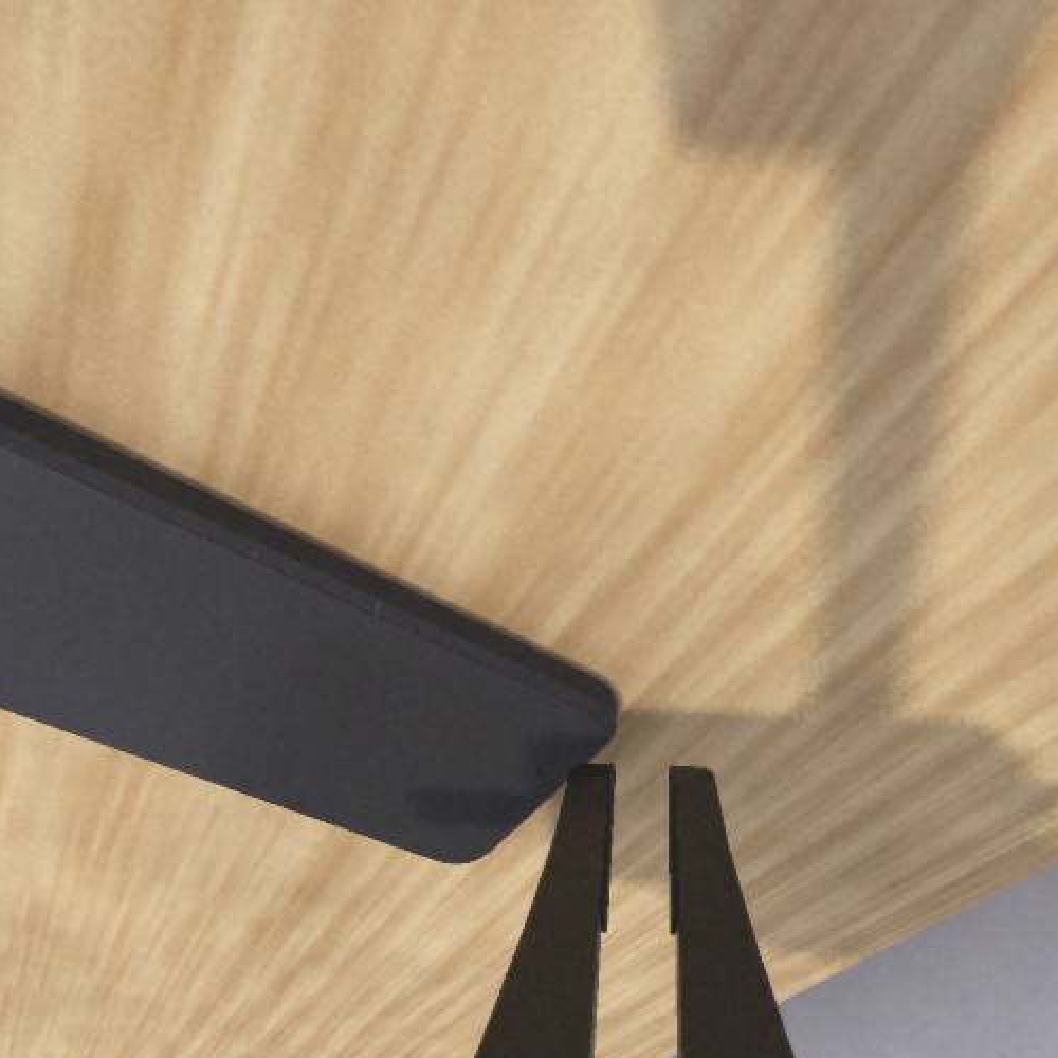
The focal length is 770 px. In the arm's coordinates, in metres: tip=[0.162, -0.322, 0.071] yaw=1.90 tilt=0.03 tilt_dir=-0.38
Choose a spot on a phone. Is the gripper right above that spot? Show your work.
Phone: pixel (202, 631)
Going straight down, the gripper lands at: (644, 710)
Offset right in the image ≈ -0.073 m
Offset up in the image ≈ 0.026 m
Image right, in the arm's axes = (cos(yaw), sin(yaw)) = (cos(1.90), sin(1.90)) = (-0.323, 0.946)
Image up, in the arm's axes = (-sin(yaw), cos(yaw)) = (-0.946, -0.323)
Move = offset right × image right + offset up × image up = -0.073 × (-0.323, 0.946) + 0.026 × (-0.946, -0.323) = (-0.001, -0.077) m
New position = tip + move = (0.162, -0.322) + (-0.001, -0.077) = (0.161, -0.399) m
Length of the move = √((-0.001)² + (-0.077)²) = 0.077 m
Lined up (within 0.02 m)? 0.077 ≥ 0.02, so no
